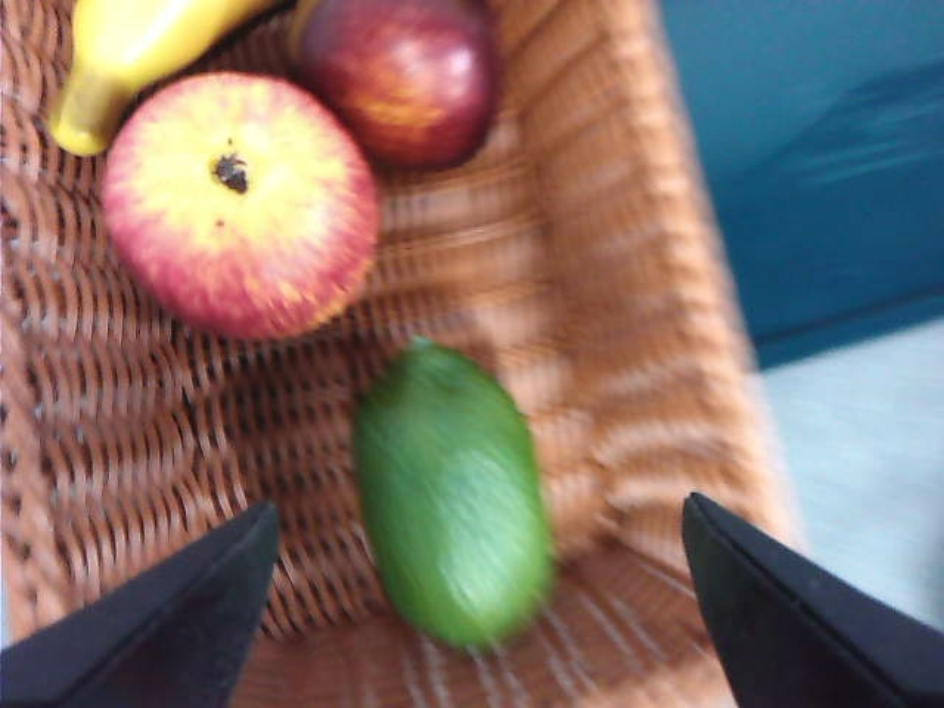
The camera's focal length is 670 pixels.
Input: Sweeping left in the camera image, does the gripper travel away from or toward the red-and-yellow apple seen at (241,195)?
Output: toward
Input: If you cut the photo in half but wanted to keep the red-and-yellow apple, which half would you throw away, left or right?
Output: right
